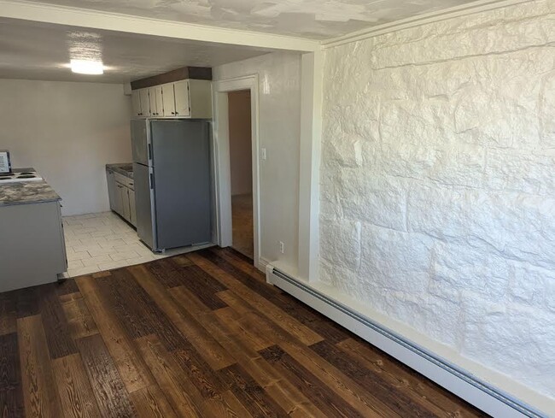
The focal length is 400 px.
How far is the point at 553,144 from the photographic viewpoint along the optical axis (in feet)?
5.93

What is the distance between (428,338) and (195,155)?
127 inches

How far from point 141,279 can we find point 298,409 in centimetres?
234

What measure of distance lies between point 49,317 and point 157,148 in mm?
2013

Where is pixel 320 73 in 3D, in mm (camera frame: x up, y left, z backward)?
(1023, -325, -2998)

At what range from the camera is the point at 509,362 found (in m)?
2.11

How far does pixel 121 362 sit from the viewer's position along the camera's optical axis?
2602 mm

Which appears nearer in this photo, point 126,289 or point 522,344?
point 522,344

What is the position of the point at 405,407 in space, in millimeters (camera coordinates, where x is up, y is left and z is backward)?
(-1094, -705, -2197)

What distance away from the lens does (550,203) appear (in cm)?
185

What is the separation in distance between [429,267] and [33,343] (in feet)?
9.08

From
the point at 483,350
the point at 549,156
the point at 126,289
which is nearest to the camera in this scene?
the point at 549,156

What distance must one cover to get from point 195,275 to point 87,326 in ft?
3.94

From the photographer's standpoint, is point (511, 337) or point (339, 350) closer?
point (511, 337)

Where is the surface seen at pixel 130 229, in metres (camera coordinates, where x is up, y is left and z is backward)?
(-0.29, 2.10, -5.66)

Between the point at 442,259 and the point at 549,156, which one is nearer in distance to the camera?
the point at 549,156

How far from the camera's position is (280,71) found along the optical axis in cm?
348

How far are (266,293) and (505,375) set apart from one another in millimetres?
1999

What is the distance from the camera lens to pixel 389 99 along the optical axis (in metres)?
2.51

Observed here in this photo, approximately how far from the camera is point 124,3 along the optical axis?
1.87 meters

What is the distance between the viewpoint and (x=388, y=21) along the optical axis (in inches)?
92.7

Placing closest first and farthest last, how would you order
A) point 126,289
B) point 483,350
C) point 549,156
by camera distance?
point 549,156 → point 483,350 → point 126,289

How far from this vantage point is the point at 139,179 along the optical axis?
4.79 m
